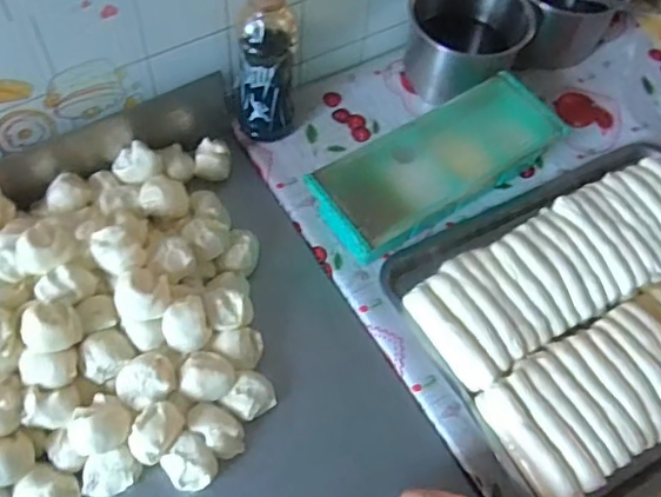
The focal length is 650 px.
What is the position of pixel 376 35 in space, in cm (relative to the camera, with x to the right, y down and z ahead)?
(6.2, -28.7, 89.1)

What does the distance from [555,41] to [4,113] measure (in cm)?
70.1

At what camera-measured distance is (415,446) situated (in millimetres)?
666

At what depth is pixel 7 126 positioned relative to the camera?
0.678 m

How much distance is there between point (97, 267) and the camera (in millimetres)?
666

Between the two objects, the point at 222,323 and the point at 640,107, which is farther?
the point at 640,107

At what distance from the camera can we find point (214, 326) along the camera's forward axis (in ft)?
2.195

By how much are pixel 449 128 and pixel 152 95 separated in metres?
0.354

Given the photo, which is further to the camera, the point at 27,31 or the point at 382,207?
the point at 382,207

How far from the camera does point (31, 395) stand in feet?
1.979

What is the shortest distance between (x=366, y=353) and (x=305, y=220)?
18.0 centimetres

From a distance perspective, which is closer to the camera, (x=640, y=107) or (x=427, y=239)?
(x=427, y=239)

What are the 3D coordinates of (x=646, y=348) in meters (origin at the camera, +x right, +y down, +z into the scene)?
(0.319, 0.101, 0.683)

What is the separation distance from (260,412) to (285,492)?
8.0cm

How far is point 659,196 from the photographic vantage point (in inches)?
30.66

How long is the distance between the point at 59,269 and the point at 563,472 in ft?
1.705

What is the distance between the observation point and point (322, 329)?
0.719 metres

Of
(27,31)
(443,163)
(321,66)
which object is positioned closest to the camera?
(27,31)

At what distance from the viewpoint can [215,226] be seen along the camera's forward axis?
71.9 centimetres

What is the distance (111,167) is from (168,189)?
0.089m

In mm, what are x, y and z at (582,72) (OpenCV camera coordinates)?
(354, -248, 948)

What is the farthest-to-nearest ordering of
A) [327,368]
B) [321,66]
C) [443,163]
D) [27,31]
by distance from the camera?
1. [321,66]
2. [443,163]
3. [327,368]
4. [27,31]

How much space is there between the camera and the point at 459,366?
0.681m
